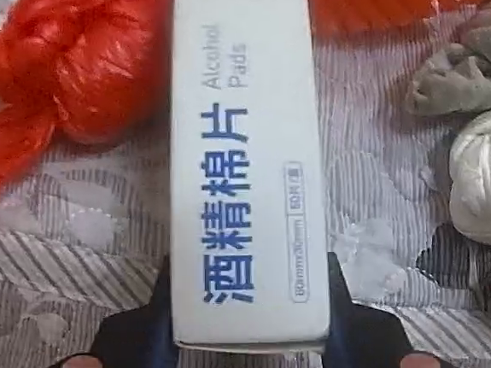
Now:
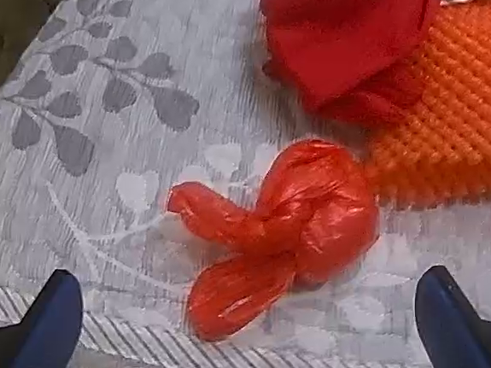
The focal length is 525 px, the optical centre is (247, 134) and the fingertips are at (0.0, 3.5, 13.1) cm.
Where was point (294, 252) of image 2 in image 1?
[51, 93]
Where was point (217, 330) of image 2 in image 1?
out of view
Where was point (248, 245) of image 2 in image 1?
out of view
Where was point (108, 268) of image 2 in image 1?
out of view
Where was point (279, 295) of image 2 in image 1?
[42, 158]
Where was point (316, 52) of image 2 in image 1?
out of view
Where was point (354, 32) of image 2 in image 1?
out of view
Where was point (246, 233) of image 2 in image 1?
out of view
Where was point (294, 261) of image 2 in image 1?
[52, 108]
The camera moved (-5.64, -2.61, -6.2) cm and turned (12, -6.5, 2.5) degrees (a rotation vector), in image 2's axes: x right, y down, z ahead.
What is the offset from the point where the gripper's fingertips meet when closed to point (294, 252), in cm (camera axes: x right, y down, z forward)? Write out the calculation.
Same point in image 1: (51, 93)
Lens distortion: large, but it has little effect on this depth
With the camera's turn undone = (51, 93) rotated by (-12, 6.5, -2.5) degrees = (116, 210)
Disparity in x = 116 - 294 = -178 px
Pixels from centre = 116 - 247 = -131 px
Depth = (focal length * move right - pixels from centre * move ahead) / disparity = (525 * (-5.64) - (-131) * (-6.2)) / (-178) = (-2961 - 812.2) / (-178) = -3773.2 / (-178) = 21.2 cm
Right of the camera = (x - centre x) * depth / focal length = (294 - 247) * 21.2 / 525 = 1.9 cm
Down from the camera = (y - centre y) * depth / focal length = (252 - 134) * 21.2 / 525 = 4.8 cm
From the fingertips = (right, down, depth) - fingertips = (1.9, 4.8, 21.2) - (0.0, 3.5, 13.1) = (1.9, 1.3, 8.1) cm
Between the fingers? no
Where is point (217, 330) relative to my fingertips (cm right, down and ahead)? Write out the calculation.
Same point in image 1: out of view, so can't triangulate
Depth: about 20.6 cm
Right of the camera: about -1.3 cm
Down from the camera: about 8.1 cm
From the fingertips = (right, down, depth) - fingertips = (-1.3, 8.1, 20.6) - (0.0, 3.5, 13.1) = (-1.3, 4.6, 7.5) cm
Between the fingers? no
